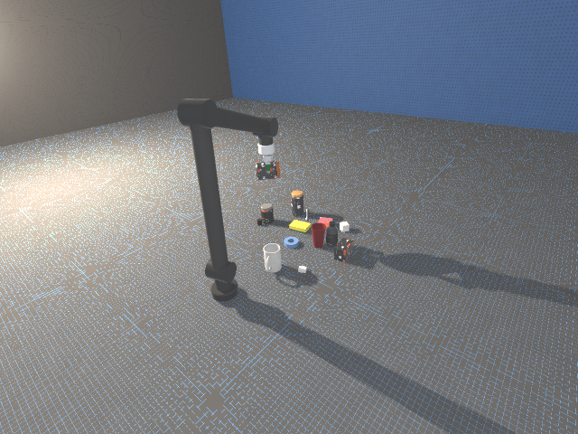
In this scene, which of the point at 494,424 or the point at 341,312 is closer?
the point at 494,424

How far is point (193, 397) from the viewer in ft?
2.804

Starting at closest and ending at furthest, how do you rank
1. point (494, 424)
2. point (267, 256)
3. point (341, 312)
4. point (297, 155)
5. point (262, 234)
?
point (494, 424) → point (341, 312) → point (267, 256) → point (262, 234) → point (297, 155)

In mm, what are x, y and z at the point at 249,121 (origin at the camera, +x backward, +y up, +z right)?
(-1105, 341, -141)

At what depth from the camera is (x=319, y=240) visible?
140.3 centimetres

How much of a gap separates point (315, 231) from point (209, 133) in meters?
0.660

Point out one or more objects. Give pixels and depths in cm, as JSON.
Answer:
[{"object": "jar", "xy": [263, 171], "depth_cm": 134.0}, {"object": "bottle", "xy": [331, 235], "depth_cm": 139.5}]

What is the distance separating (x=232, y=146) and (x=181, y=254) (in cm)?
164.1

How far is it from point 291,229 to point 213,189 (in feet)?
2.159

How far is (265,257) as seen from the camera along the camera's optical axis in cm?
126.7

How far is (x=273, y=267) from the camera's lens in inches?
50.42

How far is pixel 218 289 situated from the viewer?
1167mm

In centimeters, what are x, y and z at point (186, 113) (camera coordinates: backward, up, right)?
(-87.0, 29.1, -28.9)

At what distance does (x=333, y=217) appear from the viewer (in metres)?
1.664

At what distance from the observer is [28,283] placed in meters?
1.308

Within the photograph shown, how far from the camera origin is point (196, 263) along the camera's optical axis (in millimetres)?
1372

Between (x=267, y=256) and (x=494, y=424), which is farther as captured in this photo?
(x=267, y=256)

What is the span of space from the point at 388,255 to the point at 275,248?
0.498 m
